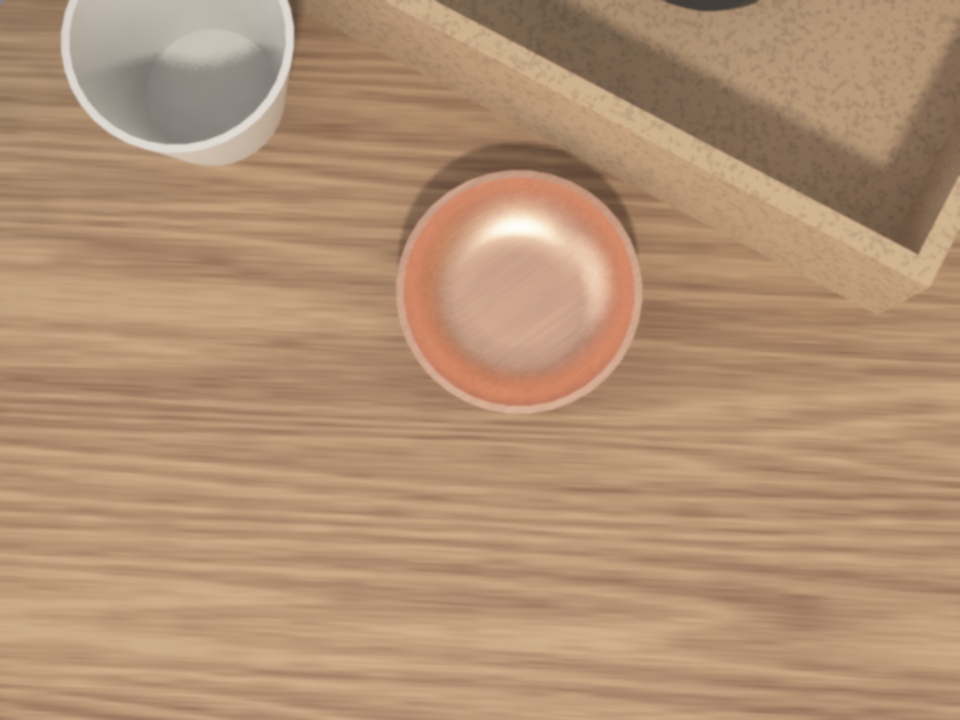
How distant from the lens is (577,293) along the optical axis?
0.64m

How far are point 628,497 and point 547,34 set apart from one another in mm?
203

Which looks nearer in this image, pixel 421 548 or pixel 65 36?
pixel 65 36

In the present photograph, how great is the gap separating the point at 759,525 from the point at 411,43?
247 millimetres

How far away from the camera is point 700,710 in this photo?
62.3cm

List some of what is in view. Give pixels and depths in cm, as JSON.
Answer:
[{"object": "cup", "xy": [182, 72], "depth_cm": 64.8}]

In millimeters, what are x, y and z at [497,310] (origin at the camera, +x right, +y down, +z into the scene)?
(7, -21, 636)

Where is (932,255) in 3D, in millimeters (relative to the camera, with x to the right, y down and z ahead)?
(171, -40, 567)

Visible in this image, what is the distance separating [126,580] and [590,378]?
0.21m

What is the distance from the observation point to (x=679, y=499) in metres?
0.63

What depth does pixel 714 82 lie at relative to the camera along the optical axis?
64.8 centimetres

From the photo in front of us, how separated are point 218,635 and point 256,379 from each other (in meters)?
0.11

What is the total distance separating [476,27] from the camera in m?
0.58

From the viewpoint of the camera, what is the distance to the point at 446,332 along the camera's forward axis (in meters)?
0.63

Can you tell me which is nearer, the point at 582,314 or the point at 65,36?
the point at 65,36

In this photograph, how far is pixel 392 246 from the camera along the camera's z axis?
25.34 inches

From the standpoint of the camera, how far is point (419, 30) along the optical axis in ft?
1.94

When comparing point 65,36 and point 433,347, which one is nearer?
point 65,36
